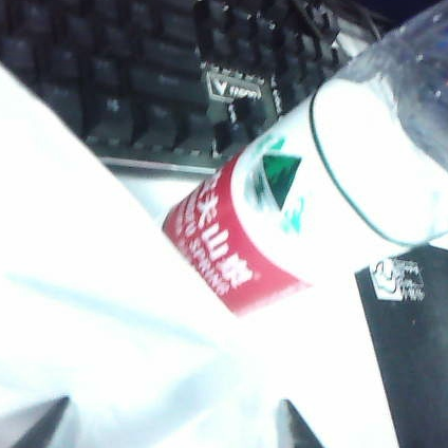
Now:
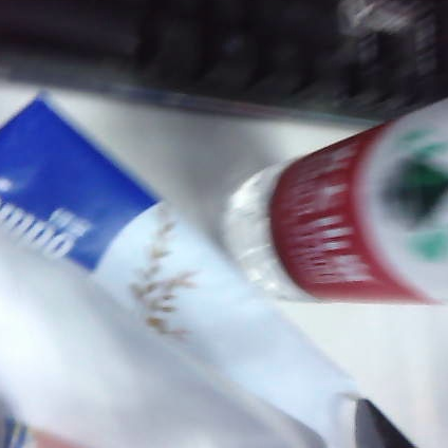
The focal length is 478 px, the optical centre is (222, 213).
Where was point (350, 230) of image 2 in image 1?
[228, 233]
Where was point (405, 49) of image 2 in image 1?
[258, 113]
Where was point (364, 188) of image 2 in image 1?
[236, 191]
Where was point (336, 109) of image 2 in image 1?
[211, 161]
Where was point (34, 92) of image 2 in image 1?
out of view
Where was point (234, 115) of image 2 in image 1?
[121, 174]
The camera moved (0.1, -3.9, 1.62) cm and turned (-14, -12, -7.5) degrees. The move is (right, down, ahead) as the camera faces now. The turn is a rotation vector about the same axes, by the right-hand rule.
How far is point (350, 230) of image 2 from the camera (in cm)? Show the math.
Match in image 1: (228, 233)
Lens distortion: small
With the camera's turn undone = (228, 233) rotated by (14, 12, 7.5) degrees = (336, 121)
Shift in y = 121 - 230 = -109 px
Pixels from centre = 121 - 213 = -92 px
Depth = (focal length · move down - pixels from centre · move ahead) / shift = (478 · (-3.9) - (-92) · 1.62) / (-109) = (-1864.2 - (-149.04)) / (-109) = -1715.16 / (-109) = 15.7 cm
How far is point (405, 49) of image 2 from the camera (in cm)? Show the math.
Match in image 1: (258, 113)
Lens distortion: small
With the camera's turn undone = (258, 113) rotated by (14, 12, 7.5) degrees = (393, -12)
Shift in y = -12 - 49 = -61 px
Pixels from centre = -12 - 213 = -225 px
Depth = (focal length · move down - pixels from centre · move ahead) / shift = (478 · (-3.9) - (-225) · 1.62) / (-61) = (-1864.2 - (-364.5)) / (-61) = -1499.7 / (-61) = 24.6 cm
